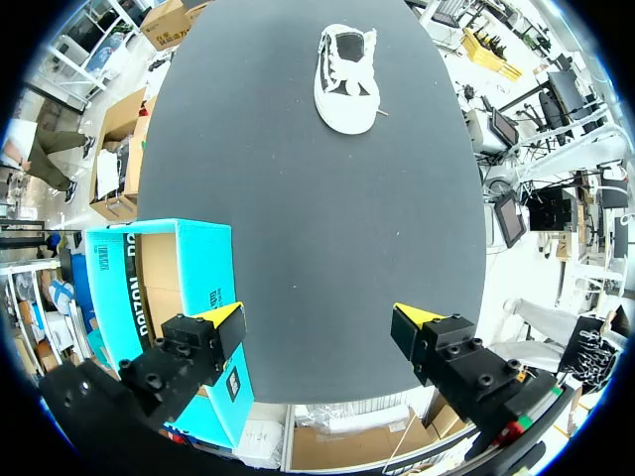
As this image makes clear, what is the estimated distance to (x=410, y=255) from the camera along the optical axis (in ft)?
1.048

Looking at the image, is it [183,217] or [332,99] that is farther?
[183,217]

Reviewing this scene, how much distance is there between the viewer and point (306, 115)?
0.310 m

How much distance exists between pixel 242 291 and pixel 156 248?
19.1 centimetres

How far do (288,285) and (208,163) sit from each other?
0.242 m

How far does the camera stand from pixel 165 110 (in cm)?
30.0

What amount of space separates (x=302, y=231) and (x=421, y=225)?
0.195 meters

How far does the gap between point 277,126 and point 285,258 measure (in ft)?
0.704

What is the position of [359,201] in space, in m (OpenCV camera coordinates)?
(0.061, -0.048, 0.315)

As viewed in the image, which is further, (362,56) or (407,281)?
(407,281)

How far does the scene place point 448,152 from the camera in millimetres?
321

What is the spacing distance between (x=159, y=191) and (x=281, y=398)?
0.463 meters

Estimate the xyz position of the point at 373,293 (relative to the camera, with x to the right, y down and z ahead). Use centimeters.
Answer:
(8.6, 9.6, 31.8)

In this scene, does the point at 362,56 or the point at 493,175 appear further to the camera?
the point at 493,175

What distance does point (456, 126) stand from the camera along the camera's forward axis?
1.055 ft

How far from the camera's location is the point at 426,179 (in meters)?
0.319

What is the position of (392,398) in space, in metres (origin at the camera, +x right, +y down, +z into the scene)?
(0.162, 0.368, 0.337)

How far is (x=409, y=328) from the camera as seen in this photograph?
8.5 cm

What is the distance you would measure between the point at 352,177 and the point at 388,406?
0.497 metres

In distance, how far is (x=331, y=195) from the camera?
314 millimetres

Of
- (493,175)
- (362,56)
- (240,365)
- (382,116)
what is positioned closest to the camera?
(362,56)

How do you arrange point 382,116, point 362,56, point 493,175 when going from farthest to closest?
point 493,175, point 382,116, point 362,56

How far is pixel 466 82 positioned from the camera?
1112 mm
